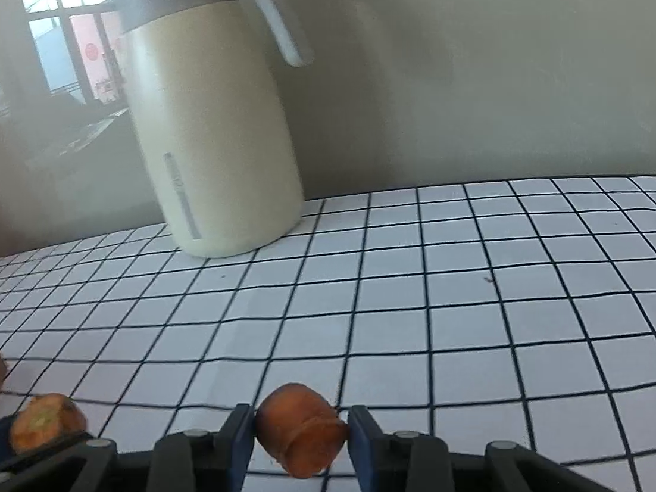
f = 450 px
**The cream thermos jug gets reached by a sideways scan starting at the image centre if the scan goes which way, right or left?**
Left.

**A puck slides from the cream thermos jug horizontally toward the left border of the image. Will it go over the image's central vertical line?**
No.

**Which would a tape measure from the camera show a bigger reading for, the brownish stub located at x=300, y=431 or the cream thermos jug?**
The cream thermos jug.

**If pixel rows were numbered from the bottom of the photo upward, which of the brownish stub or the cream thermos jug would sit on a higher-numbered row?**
The cream thermos jug.

